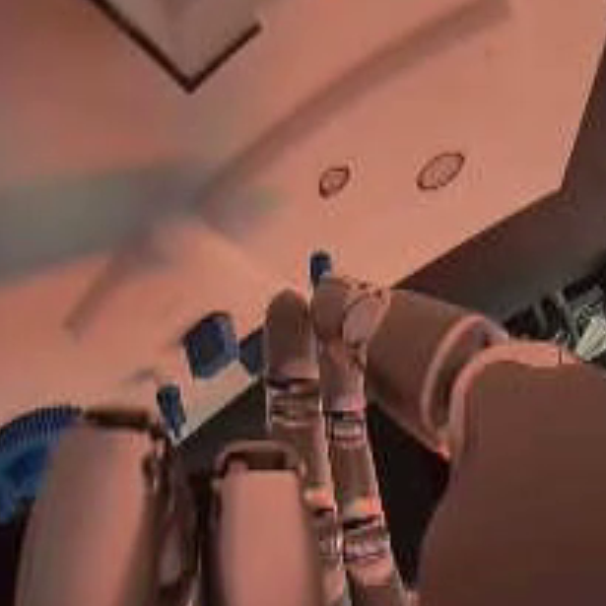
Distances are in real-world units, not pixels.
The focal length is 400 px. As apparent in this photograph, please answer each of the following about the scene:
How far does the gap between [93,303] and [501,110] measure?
0.556 ft

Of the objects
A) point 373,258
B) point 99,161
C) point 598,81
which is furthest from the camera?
point 373,258

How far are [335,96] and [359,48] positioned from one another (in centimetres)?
1.4

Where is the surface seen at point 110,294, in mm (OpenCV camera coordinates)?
(-72, -6, 147)

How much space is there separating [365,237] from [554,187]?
0.143 metres

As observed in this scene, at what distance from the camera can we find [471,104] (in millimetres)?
143

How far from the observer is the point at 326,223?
0.172m

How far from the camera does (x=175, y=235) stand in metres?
0.142

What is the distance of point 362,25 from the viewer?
10.5cm

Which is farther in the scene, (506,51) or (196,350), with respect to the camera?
(196,350)

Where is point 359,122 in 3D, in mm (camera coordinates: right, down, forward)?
(16, -48, 130)

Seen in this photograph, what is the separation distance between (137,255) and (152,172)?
3.0 cm

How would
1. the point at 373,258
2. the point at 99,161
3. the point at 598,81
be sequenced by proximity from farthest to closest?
the point at 373,258, the point at 598,81, the point at 99,161

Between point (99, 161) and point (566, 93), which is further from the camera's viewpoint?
point (566, 93)

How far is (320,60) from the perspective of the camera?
0.111 m

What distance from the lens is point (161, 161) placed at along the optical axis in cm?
11.7

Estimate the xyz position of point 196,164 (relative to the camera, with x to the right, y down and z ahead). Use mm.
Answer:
(-33, -35, 124)

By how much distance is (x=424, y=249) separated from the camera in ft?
0.778

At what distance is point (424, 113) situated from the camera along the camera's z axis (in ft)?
0.450

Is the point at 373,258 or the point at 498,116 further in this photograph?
the point at 373,258

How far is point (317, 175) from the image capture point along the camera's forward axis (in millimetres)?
144

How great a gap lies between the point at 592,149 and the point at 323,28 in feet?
0.647

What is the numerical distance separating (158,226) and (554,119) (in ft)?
0.576
